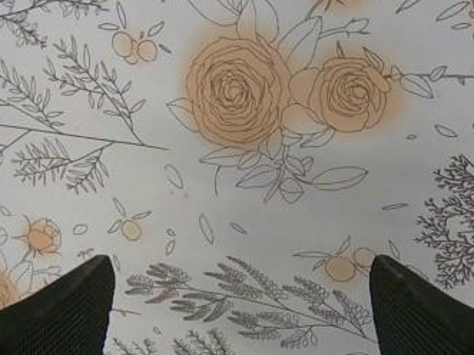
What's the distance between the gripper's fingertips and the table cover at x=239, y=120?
About 7.6 centimetres.
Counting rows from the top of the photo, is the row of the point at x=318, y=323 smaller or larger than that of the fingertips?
Larger.
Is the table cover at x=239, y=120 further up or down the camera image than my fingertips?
Up.
